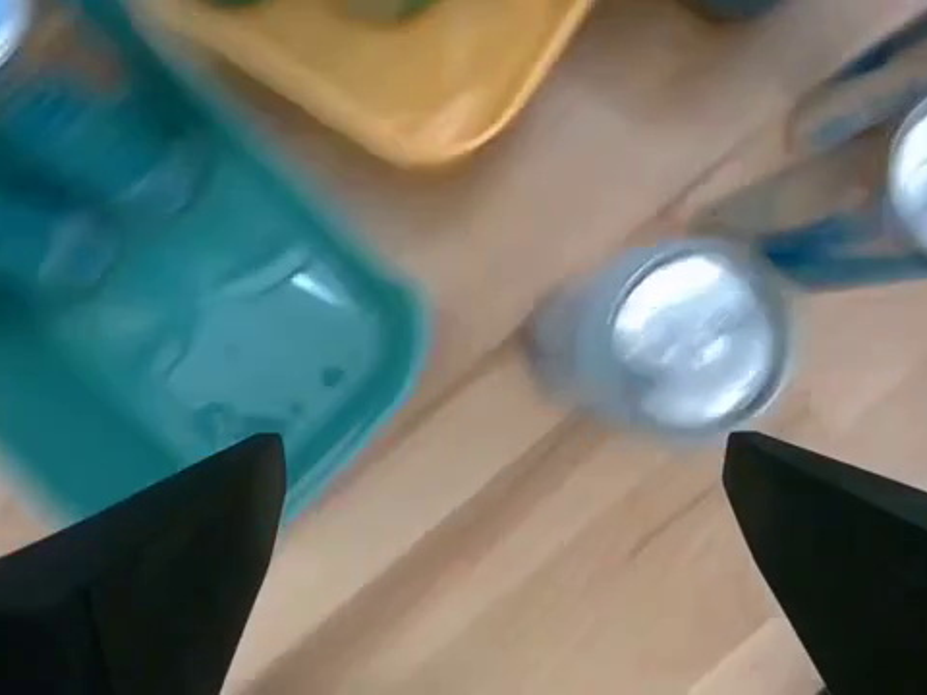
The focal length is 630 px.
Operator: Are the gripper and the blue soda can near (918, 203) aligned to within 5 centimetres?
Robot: Nope.
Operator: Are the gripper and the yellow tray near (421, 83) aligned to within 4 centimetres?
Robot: Nope.
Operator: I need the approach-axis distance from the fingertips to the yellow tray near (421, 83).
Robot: Approximately 22.5 centimetres.
